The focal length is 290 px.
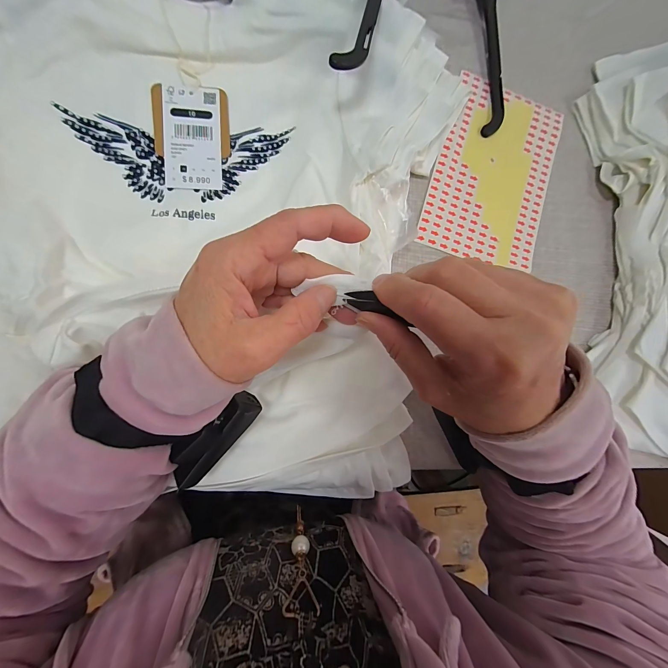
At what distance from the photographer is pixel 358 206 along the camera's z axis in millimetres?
250

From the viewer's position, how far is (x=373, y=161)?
242mm

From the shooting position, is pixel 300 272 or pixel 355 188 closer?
pixel 300 272

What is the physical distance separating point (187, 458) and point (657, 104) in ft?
1.810

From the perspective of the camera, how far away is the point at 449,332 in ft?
0.421

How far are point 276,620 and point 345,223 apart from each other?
0.235 m

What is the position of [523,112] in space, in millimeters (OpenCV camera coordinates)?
(205, -240, 319)

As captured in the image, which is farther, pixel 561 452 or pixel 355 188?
pixel 355 188

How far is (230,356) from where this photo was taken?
0.138m

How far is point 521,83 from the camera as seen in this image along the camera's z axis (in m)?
0.326

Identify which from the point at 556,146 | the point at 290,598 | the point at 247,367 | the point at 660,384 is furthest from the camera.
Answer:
the point at 556,146

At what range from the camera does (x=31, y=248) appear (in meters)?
0.201

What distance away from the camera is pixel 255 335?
14.0 centimetres

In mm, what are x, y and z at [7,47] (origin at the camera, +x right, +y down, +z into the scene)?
(-238, -209, 215)

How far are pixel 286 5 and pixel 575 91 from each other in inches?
12.66

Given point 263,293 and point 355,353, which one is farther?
point 355,353

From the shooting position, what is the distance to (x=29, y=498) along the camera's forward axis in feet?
0.494

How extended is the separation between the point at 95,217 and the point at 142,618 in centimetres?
27.2

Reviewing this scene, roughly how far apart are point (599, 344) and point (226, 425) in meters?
0.358

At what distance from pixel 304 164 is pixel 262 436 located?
0.231 m

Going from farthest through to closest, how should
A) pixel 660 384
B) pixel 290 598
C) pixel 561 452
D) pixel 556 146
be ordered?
pixel 556 146 → pixel 660 384 → pixel 290 598 → pixel 561 452

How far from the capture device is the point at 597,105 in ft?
1.049

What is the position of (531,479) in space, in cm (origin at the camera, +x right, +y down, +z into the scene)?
(11.6, 8.5, 17.2)
